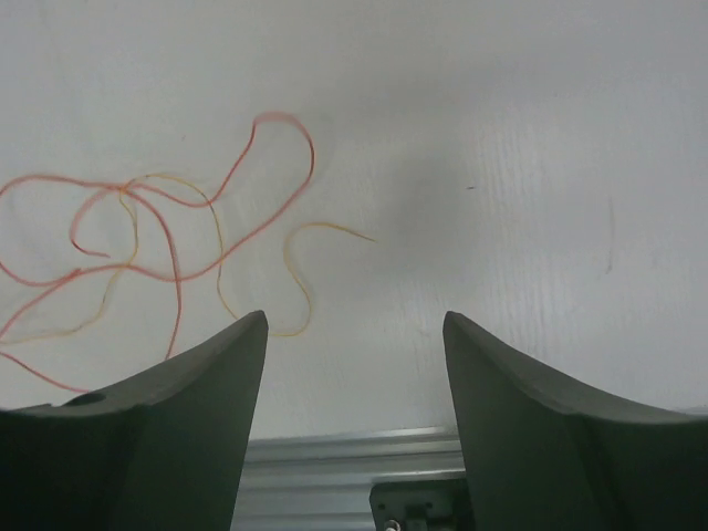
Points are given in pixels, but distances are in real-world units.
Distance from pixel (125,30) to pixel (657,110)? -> Approx. 38.2 cm
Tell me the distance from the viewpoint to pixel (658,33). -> Approx. 26.9 cm
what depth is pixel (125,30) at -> Approx. 32.7 cm
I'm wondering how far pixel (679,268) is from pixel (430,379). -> Approx. 19.4 cm
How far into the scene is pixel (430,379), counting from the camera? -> Approx. 35.4 cm
